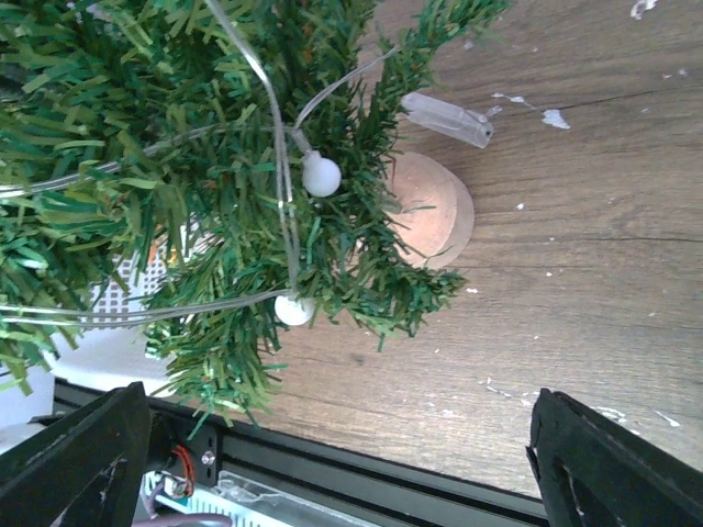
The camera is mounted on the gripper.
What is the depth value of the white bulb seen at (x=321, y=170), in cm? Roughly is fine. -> 17
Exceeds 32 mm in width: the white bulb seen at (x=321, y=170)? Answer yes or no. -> no
